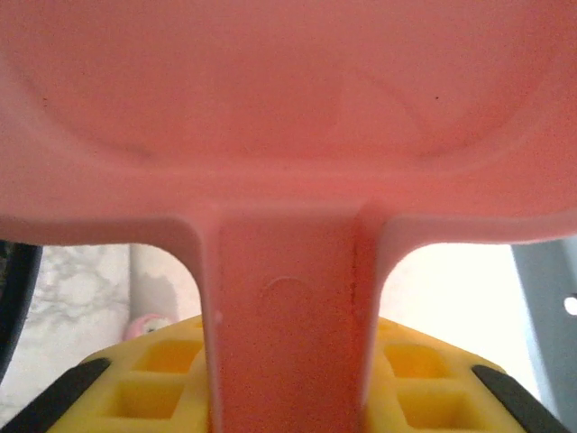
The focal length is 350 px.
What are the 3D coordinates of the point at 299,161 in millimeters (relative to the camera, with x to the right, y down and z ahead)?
(3, -12, 76)

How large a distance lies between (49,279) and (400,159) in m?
0.595

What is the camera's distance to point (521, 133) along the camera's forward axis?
72 mm

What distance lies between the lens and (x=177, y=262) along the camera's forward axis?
87.2cm

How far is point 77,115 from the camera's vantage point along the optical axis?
0.075 m

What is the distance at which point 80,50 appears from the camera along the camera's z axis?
0.072 metres

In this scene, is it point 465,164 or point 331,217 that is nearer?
point 331,217

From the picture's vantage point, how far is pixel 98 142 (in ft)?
0.247

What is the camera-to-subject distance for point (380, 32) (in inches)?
2.75

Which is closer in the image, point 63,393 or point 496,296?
point 63,393

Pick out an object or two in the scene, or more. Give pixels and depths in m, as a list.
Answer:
- pink dustpan (288, 108): 0.075 m

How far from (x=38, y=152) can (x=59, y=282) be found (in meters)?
0.584

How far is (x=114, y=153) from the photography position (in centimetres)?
7.5

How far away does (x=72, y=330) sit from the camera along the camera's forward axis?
1.869ft

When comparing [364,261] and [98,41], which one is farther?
[98,41]

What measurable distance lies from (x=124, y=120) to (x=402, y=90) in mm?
59

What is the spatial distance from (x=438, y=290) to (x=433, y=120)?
2.916 ft

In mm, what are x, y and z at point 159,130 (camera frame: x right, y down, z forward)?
(-28, -18, 76)
